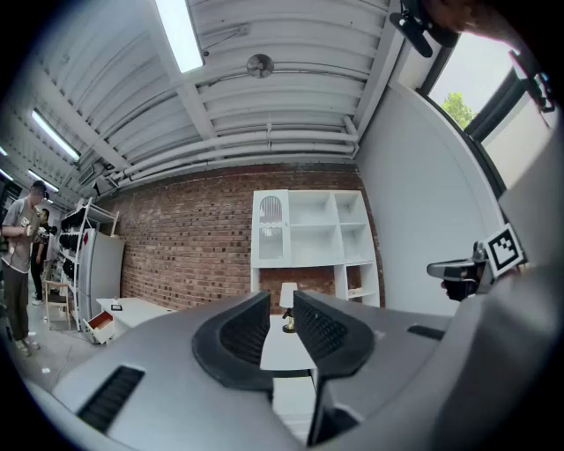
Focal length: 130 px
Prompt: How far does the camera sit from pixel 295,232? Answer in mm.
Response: Pixel 295,232 sits about 1259 millimetres away.

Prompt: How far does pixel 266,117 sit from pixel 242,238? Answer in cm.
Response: That's roughly 151.8 centimetres.

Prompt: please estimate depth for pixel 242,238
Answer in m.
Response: I'd say 1.374 metres.

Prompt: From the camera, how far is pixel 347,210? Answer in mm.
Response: That's 1370 millimetres.

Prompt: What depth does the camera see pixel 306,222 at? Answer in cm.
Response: I'd say 132.3 centimetres.

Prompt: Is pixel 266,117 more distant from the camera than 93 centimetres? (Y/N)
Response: Y.

